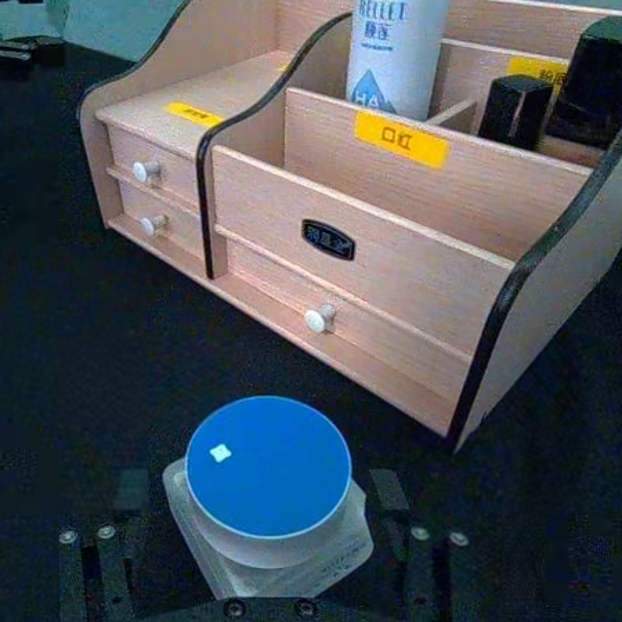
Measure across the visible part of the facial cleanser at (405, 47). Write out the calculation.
Real size ≈ 4.3 cm
Opposite edges: (351, 41), (438, 52)
Size in the image = √((438 − 351)² + (52 − 41)²) = 88 px
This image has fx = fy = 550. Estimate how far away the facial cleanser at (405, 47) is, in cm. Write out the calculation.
Distance = focal length × real size ÷ size in the image = 550 × 4.3 ÷ 88 = 26.9 cm
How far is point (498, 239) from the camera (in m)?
0.25
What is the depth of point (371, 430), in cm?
24.9
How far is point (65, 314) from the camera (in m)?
0.32
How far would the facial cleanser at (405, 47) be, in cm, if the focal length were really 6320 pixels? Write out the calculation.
Distance = focal length × real size ÷ size in the image = 6320 × 4.3 ÷ 88 = 308.8 cm
